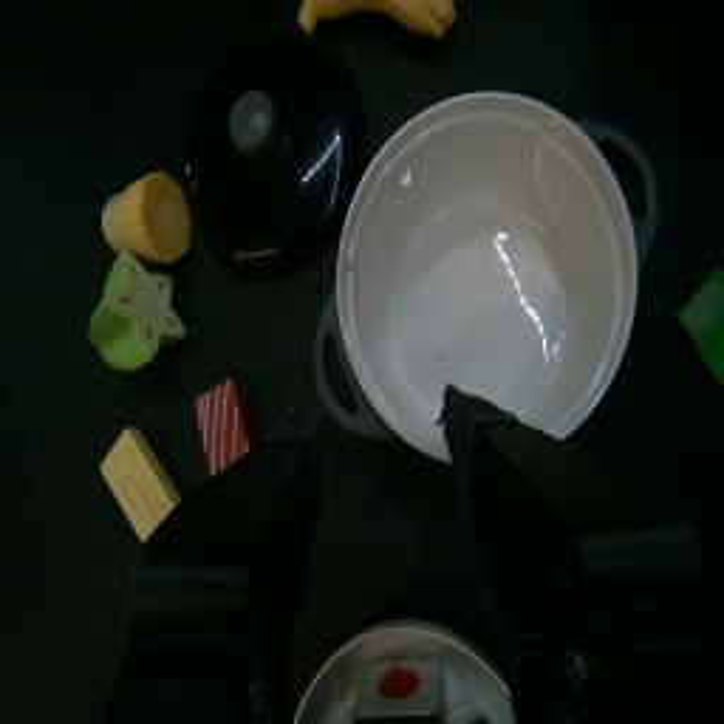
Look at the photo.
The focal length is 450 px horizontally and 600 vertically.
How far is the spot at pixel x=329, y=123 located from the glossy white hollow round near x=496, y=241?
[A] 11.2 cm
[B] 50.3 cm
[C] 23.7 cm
A

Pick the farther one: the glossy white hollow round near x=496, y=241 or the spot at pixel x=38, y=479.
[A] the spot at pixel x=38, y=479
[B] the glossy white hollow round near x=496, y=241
A

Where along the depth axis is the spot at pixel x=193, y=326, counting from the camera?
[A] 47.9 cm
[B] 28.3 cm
B

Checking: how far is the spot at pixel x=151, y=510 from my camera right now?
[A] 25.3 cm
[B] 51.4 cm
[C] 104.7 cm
A

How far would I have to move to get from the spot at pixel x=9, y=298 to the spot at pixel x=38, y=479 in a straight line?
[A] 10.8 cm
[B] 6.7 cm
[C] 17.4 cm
A

